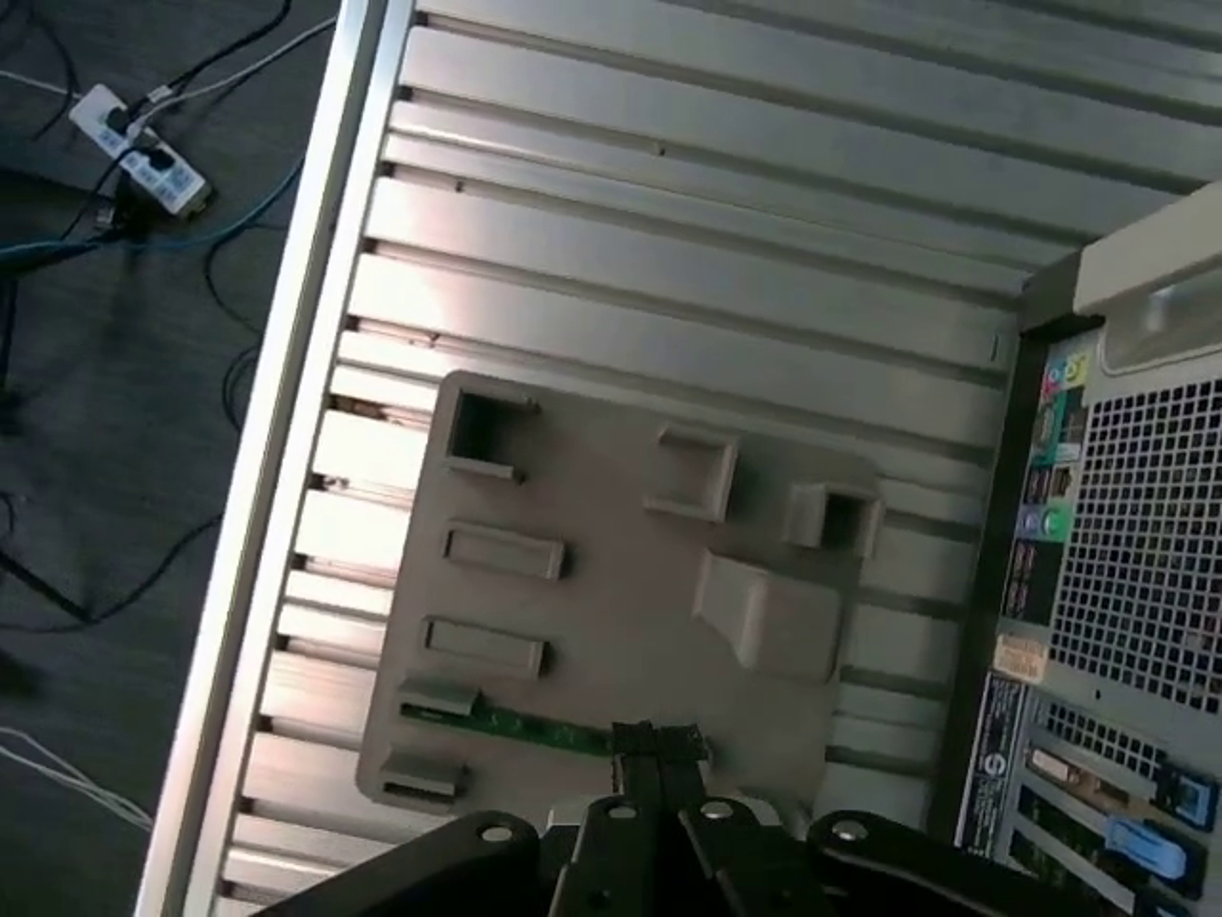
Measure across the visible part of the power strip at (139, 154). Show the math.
Physical size ≈ 7.4 cm
Endpoints: (124, 171), (157, 136)
Size in pixels = sqrt((157 - 124)^2 + (171 - 136)^2) = 48 px
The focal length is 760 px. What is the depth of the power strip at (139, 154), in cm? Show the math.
Distance = focal length * physical size / size in pixels = 760 * 7.4 / 48 = 117.2 cm
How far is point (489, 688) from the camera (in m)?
0.357
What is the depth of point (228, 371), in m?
1.186
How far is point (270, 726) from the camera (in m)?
0.368
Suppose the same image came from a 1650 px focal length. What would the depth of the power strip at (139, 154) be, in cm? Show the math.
Distance = focal length * physical size / size in pixels = 1650 * 7.4 / 48 = 254.4 cm
